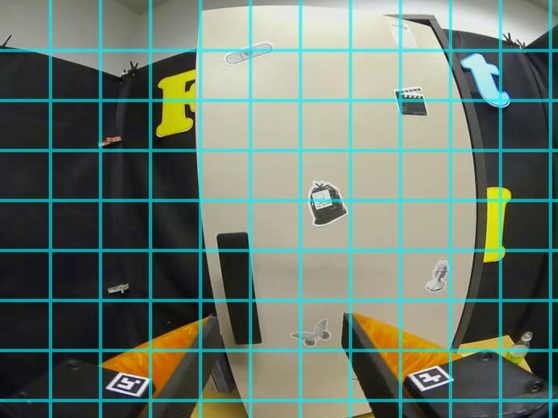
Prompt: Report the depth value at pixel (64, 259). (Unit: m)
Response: 0.630 m.

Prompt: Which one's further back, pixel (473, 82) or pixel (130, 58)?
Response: Farther: pixel (130, 58)

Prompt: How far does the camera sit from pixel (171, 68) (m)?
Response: Roughly 0.850 m from the viewpoint.

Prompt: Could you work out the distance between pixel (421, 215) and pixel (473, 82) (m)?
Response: They're about 0.796 m apart.

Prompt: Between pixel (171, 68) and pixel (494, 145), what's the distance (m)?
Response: About 1.215 m.

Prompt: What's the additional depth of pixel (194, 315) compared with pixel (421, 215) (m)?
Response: Just about 0.598 m.

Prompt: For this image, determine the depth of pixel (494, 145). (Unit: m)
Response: Estimated at 0.644 m.

